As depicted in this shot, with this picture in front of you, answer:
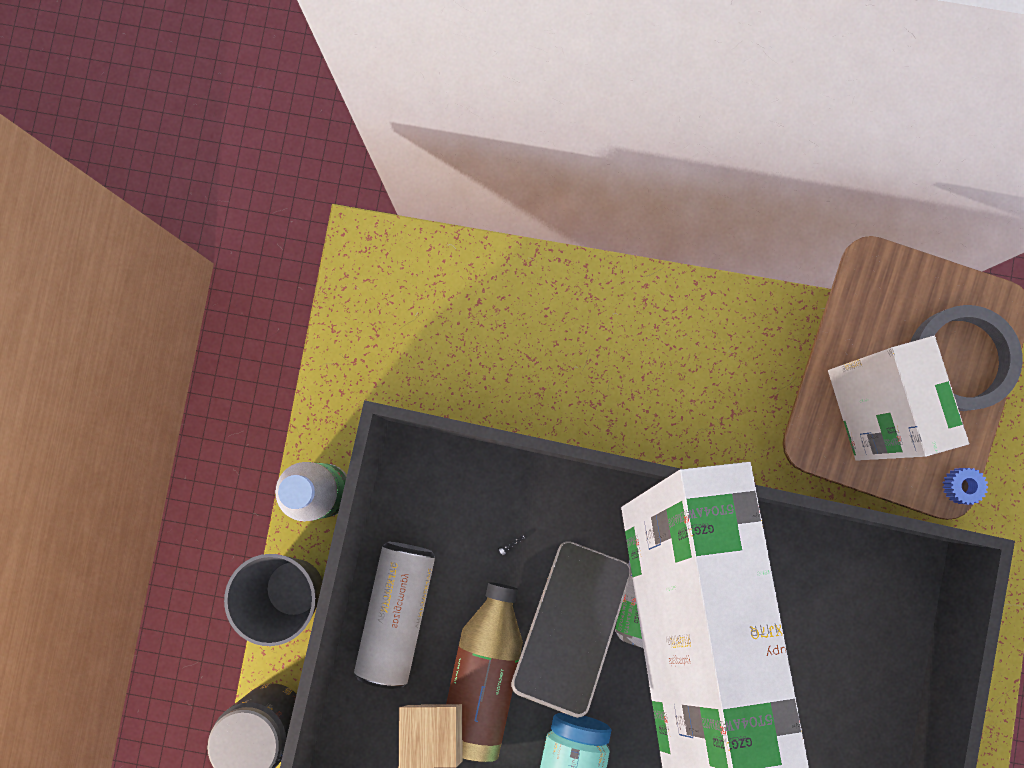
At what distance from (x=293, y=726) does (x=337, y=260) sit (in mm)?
462

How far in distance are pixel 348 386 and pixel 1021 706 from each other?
1222 millimetres

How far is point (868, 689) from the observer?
1.043m

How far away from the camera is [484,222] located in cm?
154.8

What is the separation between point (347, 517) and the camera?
3.105 feet

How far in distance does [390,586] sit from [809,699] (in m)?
0.431

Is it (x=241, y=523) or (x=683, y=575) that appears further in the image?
(x=241, y=523)

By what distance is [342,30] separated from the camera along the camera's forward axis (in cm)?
92.9

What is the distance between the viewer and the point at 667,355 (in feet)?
3.536

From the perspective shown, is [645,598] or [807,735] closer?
[645,598]

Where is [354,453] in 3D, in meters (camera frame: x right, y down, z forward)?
(-0.143, 0.063, 0.951)

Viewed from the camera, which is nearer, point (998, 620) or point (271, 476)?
point (998, 620)

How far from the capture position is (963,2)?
0.701 meters

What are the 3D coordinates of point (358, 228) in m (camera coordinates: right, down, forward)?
(-0.160, -0.162, 1.093)

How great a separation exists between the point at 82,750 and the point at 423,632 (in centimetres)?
75.2

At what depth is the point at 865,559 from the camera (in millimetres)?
1054

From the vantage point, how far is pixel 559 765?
3.223 feet
